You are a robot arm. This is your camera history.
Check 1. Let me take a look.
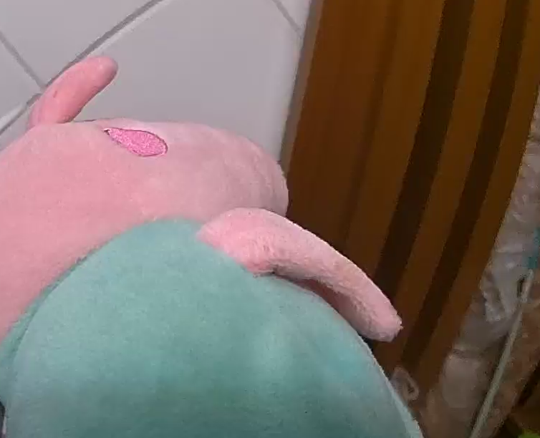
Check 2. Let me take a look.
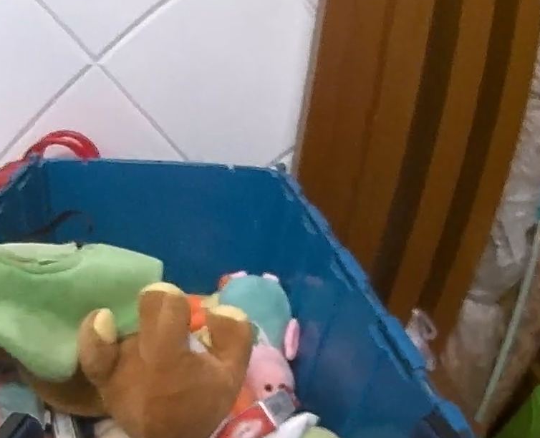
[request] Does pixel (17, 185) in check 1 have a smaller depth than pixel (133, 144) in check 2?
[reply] Yes.
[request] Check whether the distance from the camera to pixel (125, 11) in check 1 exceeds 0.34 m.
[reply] Yes.
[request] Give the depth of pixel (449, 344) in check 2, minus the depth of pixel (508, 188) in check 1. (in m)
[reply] 0.25 m.
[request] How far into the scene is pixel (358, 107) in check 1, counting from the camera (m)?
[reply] Roughly 0.72 m.
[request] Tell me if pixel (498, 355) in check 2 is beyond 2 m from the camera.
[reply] No.
